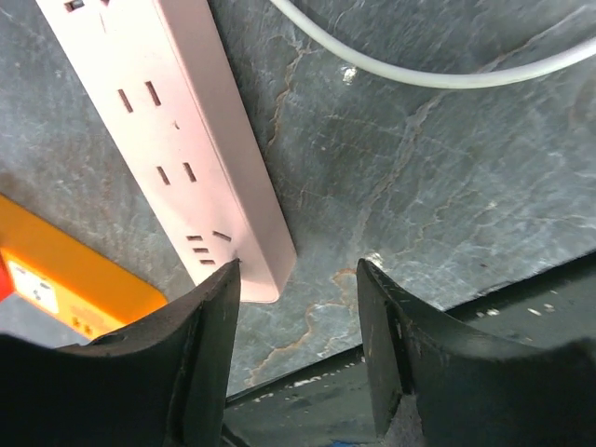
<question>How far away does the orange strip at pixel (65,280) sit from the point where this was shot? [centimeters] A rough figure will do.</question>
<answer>Around 22 centimeters</answer>
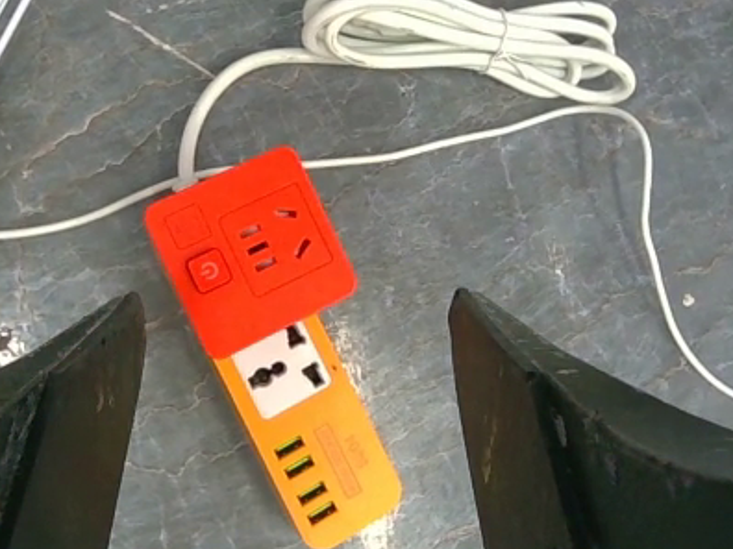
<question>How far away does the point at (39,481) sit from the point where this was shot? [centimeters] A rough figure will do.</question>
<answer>Around 9 centimeters</answer>
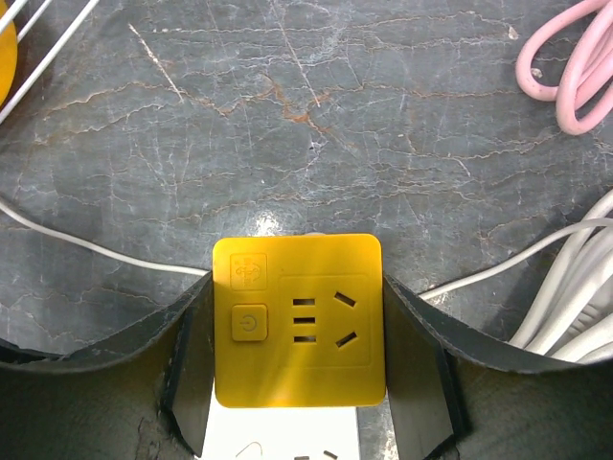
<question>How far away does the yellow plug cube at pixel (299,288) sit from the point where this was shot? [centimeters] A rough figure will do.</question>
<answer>Around 13 centimeters</answer>
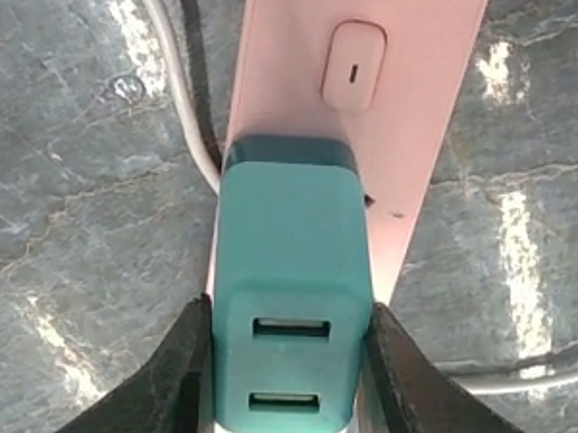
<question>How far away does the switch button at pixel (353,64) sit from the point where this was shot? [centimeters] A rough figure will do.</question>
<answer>Around 14 centimeters</answer>
